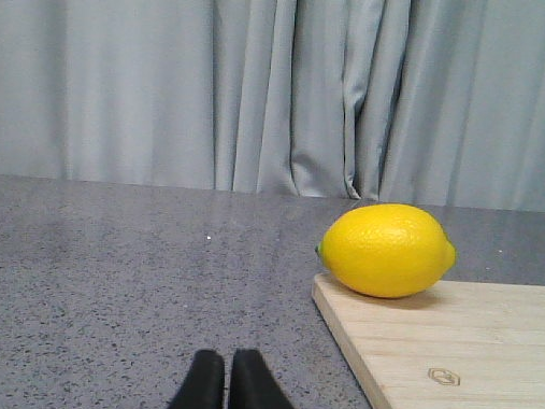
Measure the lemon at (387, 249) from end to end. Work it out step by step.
Physical size ≈ 7.2 cm
Edges: (349, 288), (425, 212)
Size in the image = √((425 - 349)² + (288 - 212)²) = 107 px
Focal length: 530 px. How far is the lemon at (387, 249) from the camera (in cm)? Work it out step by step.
Depth = focal length · physical size / size in the image = 530 · 7.2 / 107 = 35.7 cm
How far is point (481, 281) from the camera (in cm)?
48.4
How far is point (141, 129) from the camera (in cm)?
68.3
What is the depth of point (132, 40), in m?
0.651
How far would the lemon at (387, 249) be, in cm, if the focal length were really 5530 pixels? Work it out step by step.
Depth = focal length · physical size / size in the image = 5530 · 7.2 / 107 = 372.1 cm
